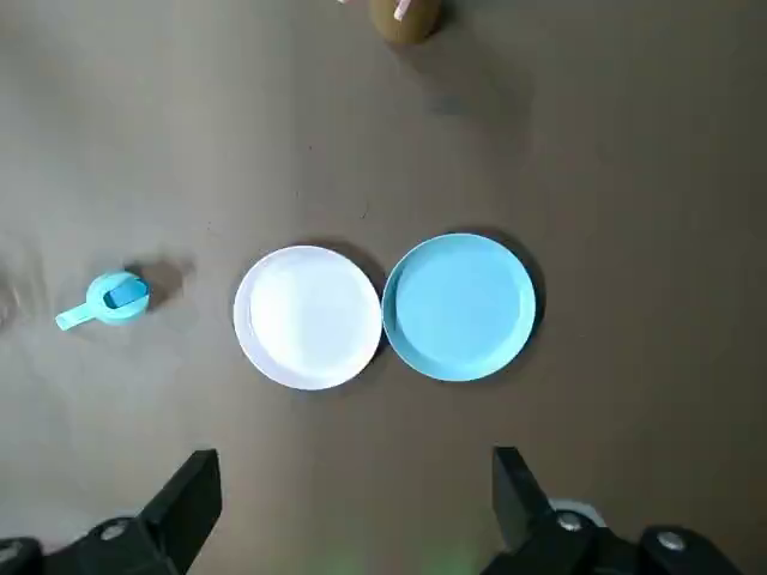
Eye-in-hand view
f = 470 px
Question: For my lab report, what is the width of the light-blue round lid (centimetres)?
Answer: 18.4 centimeters

Question: The light-blue round lid — depth (centimetres)?
Answer: 56.9 centimeters

